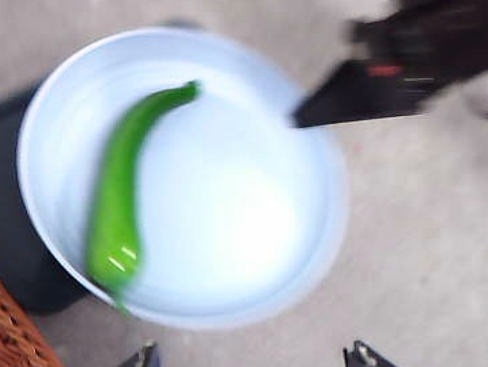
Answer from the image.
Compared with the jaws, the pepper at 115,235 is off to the left.
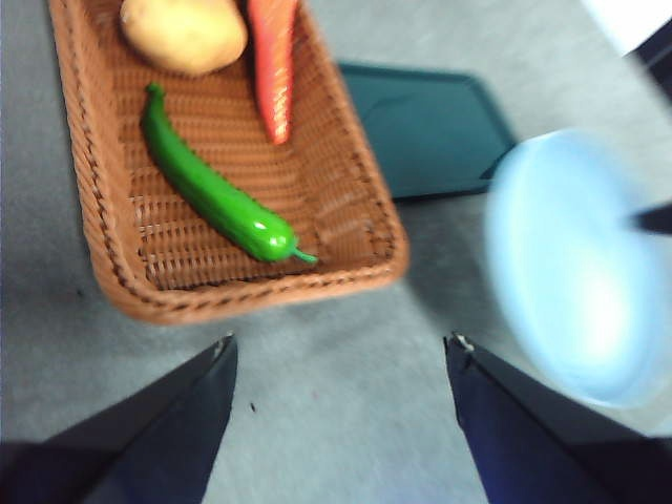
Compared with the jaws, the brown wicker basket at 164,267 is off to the left.
